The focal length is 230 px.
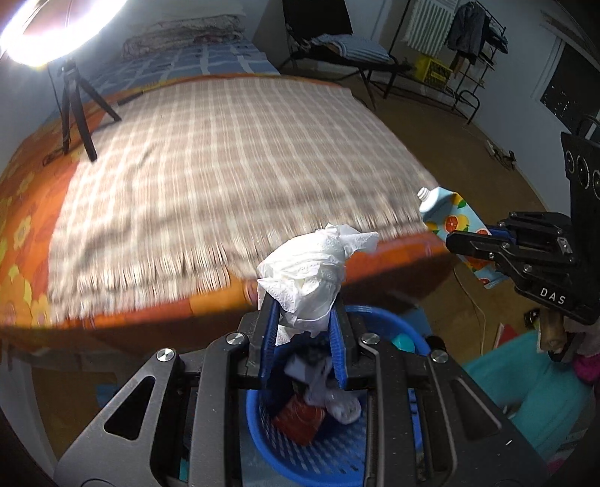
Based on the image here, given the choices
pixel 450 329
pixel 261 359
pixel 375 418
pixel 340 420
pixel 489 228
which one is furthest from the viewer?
pixel 450 329

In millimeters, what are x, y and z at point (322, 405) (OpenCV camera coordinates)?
(40, 316, 346)

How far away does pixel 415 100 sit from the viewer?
176.3 centimetres

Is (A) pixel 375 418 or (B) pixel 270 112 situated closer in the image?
(A) pixel 375 418

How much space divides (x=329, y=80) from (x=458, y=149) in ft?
3.72

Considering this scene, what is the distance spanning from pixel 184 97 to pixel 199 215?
35.2 cm

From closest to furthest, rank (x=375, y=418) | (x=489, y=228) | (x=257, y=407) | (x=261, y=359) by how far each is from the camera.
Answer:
(x=375, y=418) < (x=261, y=359) < (x=489, y=228) < (x=257, y=407)

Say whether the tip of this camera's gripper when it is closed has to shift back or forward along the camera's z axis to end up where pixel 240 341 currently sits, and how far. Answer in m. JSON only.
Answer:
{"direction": "back", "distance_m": 0.056}

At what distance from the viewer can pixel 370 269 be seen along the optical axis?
0.858ft

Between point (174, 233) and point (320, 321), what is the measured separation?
0.648 ft

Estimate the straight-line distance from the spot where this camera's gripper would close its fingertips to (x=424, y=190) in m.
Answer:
0.12

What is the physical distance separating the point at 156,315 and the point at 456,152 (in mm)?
1819

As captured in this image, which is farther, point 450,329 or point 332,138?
point 450,329

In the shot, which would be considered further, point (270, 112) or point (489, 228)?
point (270, 112)

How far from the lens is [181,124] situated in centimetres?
33.5

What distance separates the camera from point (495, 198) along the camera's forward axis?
43.45 inches

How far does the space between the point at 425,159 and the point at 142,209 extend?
4.279 ft

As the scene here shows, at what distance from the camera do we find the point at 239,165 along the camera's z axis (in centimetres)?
30.0

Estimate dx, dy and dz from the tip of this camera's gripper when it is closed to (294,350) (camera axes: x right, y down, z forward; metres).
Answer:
(-0.012, 0.177, 0.265)

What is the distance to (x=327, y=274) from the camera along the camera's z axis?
10.4 cm

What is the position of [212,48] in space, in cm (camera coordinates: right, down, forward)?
(-45.9, -97.5, 82.8)

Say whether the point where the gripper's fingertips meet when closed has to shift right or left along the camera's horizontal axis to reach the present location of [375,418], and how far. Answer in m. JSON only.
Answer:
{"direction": "right", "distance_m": 0.020}

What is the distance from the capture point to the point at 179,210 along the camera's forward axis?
0.792ft

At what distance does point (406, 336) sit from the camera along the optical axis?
271 mm

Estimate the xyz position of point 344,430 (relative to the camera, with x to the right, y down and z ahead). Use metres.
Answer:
(0.084, 0.372, 0.322)

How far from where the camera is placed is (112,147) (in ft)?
0.91

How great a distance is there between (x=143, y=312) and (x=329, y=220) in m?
0.23
